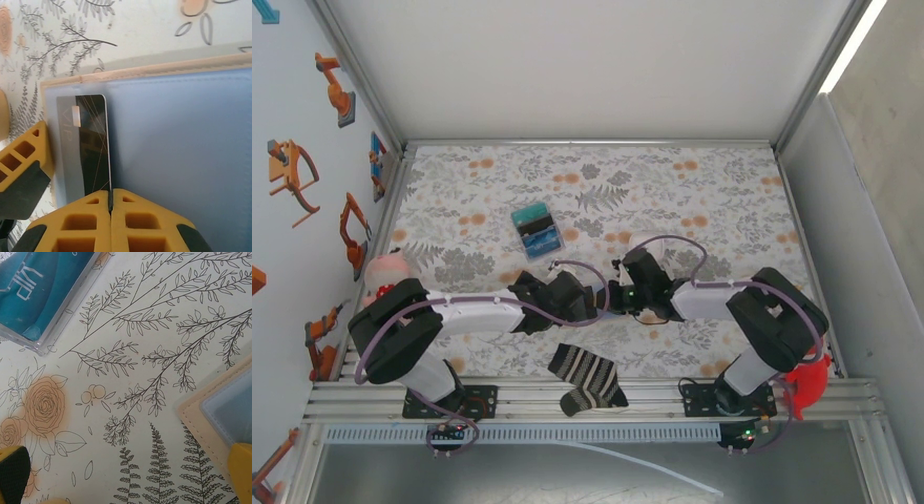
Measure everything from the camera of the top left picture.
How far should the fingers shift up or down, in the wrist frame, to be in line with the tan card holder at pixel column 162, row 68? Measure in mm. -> 55 millimeters up
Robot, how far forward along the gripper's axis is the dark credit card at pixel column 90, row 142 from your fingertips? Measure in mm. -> 27 millimeters
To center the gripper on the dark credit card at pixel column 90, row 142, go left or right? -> left
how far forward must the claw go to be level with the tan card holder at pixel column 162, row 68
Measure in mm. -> 22 millimeters
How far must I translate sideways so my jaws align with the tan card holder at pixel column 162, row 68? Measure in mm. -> 22 millimeters right
